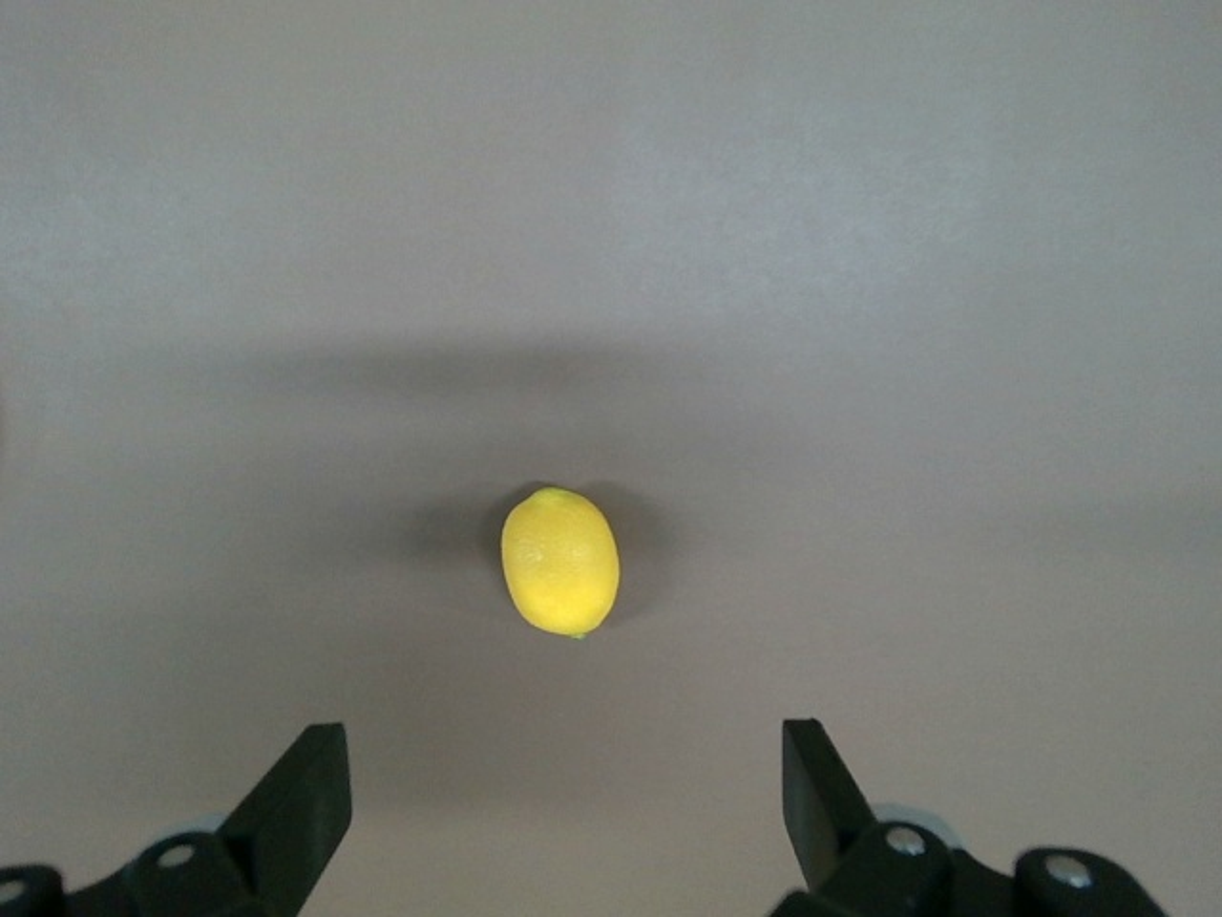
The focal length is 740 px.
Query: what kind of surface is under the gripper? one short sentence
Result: It's a plain, smooth greyish surface with soft shadows on it.
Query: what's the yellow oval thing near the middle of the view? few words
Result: a lemon
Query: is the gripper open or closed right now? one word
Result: Open
Query: How much is the width of the lemon at (x=558, y=558), in inches?
Result: Approx. 2.4 inches
